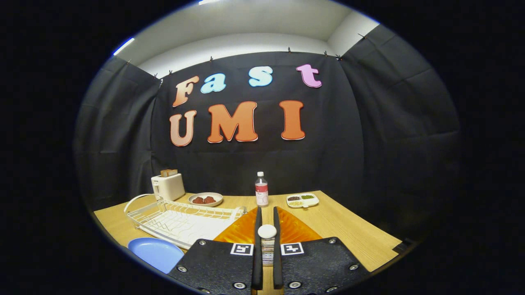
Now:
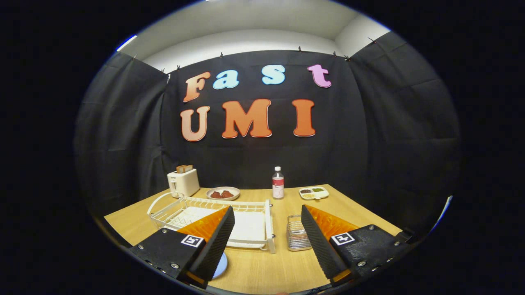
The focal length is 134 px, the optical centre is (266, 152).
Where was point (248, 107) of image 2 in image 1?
[234, 110]
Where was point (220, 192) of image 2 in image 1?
[204, 198]
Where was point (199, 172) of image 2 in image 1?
[185, 177]
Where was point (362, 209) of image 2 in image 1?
[356, 218]
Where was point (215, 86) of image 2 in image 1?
[202, 90]
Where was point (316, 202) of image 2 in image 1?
[303, 210]
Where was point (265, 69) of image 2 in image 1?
[252, 71]
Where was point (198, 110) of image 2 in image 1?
[186, 114]
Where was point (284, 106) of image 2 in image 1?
[271, 108]
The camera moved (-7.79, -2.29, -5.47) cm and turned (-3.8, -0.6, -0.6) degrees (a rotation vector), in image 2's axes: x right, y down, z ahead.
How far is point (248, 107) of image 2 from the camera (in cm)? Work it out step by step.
Match in image 1: (234, 110)
Lens distortion: too large to triangulate
Depth by eye ≈ 87.6 cm
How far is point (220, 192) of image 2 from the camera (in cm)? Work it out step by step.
Match in image 1: (204, 198)
Lens distortion: too large to triangulate
Depth by eye ≈ 75.1 cm
